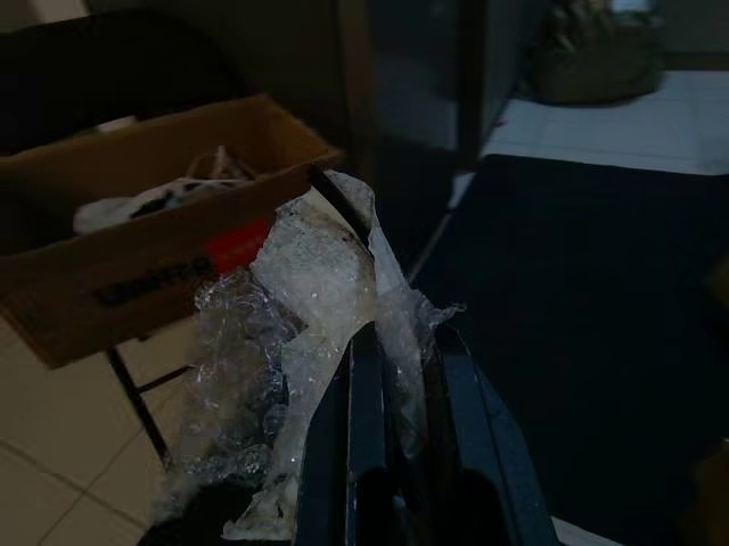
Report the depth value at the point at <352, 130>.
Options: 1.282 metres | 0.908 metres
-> 0.908 metres
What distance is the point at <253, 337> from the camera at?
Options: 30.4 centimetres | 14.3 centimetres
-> 14.3 centimetres
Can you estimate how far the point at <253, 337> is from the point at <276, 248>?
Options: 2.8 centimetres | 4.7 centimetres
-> 2.8 centimetres
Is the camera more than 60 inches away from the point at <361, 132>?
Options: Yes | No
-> No
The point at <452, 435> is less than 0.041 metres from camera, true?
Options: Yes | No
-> No
